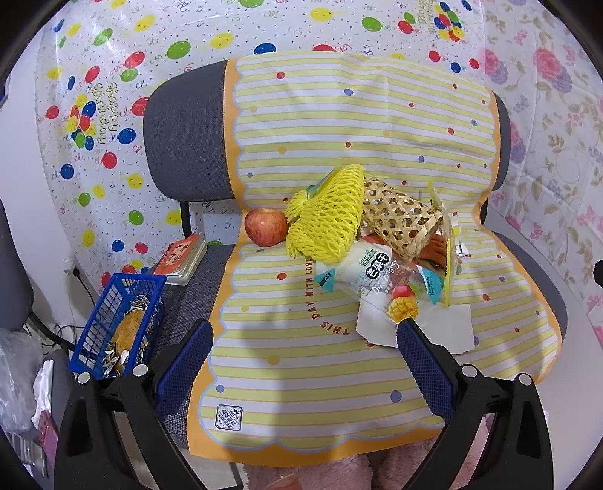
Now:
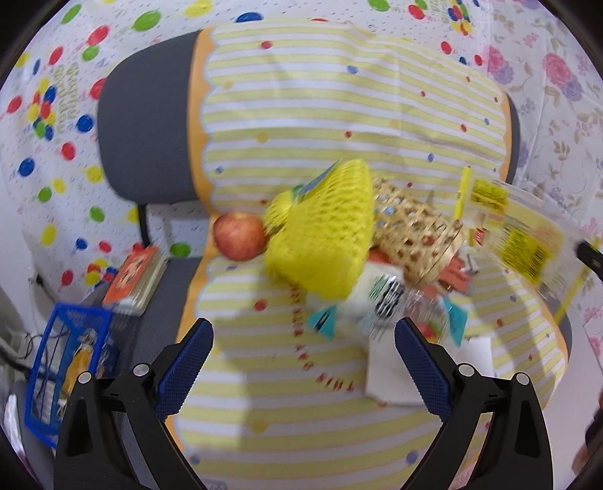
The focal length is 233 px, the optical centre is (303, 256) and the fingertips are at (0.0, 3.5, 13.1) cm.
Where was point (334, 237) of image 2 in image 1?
[332, 221]
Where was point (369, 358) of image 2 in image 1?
[359, 308]
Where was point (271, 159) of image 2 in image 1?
[289, 166]
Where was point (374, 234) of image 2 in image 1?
[367, 220]
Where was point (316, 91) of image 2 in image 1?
[320, 112]
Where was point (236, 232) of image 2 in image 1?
[263, 223]
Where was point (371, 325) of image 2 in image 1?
[361, 285]
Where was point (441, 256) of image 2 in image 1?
[417, 233]
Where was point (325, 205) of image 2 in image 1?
[327, 199]
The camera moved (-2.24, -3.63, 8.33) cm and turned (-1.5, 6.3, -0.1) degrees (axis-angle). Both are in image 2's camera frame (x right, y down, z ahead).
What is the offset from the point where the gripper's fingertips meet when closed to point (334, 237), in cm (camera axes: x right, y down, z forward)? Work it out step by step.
Same point in image 1: (332, 221)
Lens distortion: small
Without the rotation = (332, 221) rotated by (1.5, -6.3, 0.1) degrees = (306, 215)
Shift in x = 306 − 334 = -28 px
Pixels from centre = 306 − 303 = 3 px
Depth = (focal length × move right − pixels from centre × move ahead) ÷ shift = (233 × (-2.24) − 3 × 8.33) ÷ (-28) = (-521.92 − 24.99) ÷ (-28) = -546.91 ÷ (-28) = 19.5 cm
Right of the camera = (x − centre x) × depth ÷ focal length = (334 − 303) × 19.5 ÷ 233 = 2.6 cm
Down from the camera = (y − centre y) × depth ÷ focal length = (237 − 256) × 19.5 ÷ 233 = -1.6 cm
From the fingertips = (right, down, depth) − fingertips = (2.6, -1.6, 19.5) − (0.0, 3.5, 13.1) = (2.6, -5.1, 6.4) cm
Would the fingertips close on that exact spot? no
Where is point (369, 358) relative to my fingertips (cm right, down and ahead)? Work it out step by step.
Same point in image 1: (359, 308)
Lens distortion: too large to triangulate
Depth by eye ≈ 18.6 cm
Right of the camera ≈ 5.9 cm
Down from the camera ≈ 9.0 cm
From the fingertips = (right, down, depth) − fingertips = (5.9, 9.0, 18.6) − (0.0, 3.5, 13.1) = (5.9, 5.5, 5.5) cm
Would the fingertips close on that exact spot? no
